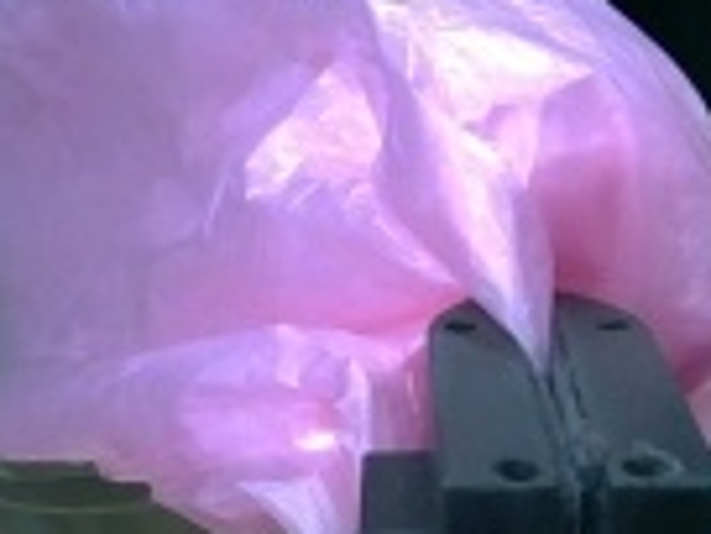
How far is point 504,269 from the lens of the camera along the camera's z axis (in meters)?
0.111

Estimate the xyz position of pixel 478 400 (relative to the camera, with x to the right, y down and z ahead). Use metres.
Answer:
(0.010, 0.011, 0.090)

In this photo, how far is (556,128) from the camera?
0.124m

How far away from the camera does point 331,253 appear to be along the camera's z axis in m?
0.132

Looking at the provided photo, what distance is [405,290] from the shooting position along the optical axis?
0.126 metres

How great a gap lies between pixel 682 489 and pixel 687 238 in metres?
0.058

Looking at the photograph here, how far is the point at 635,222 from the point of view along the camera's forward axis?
0.419 ft

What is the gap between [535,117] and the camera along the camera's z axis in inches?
4.90

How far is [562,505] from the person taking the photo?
0.256ft

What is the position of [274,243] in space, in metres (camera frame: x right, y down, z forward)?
(-0.009, -0.003, 0.138)

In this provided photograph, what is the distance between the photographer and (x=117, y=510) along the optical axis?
304 millimetres

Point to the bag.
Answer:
[290,175]
